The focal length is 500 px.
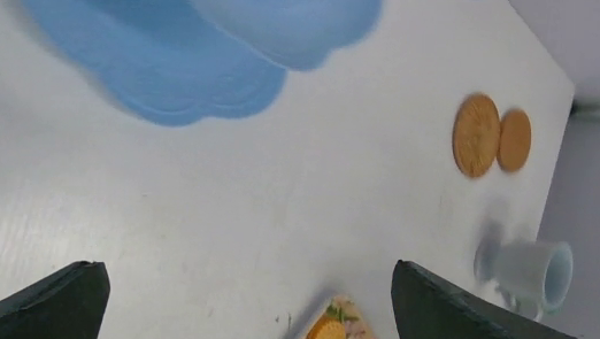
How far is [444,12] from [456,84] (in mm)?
88

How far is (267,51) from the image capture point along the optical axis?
0.942 ft

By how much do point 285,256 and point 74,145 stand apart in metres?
0.221

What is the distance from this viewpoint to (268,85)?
1.424ft

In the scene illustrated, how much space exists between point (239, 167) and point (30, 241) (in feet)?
0.582

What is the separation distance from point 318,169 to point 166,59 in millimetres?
188

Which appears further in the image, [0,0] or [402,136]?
[402,136]

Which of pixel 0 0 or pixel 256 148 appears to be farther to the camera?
pixel 256 148

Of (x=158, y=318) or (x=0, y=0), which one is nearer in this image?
(x=0, y=0)

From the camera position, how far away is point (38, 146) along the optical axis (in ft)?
1.036

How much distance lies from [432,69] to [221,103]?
0.303m

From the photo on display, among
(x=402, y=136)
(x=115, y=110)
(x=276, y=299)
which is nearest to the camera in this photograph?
(x=115, y=110)

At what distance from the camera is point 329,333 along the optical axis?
497mm

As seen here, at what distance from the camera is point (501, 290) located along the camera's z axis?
699mm

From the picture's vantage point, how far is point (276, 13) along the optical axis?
30.2 cm

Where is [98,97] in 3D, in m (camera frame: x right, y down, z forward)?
(-0.141, -0.051, 0.342)

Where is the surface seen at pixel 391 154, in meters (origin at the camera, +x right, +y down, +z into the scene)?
(0.099, -0.015, 0.565)

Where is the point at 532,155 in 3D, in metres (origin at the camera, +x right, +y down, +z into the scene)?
(0.352, -0.019, 0.798)

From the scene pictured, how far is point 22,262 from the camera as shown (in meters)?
0.311

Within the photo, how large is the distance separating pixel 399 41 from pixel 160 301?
37.0 cm

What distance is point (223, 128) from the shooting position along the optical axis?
1.360ft

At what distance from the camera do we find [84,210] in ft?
1.109

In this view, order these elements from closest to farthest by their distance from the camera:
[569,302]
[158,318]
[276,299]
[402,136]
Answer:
1. [158,318]
2. [276,299]
3. [402,136]
4. [569,302]
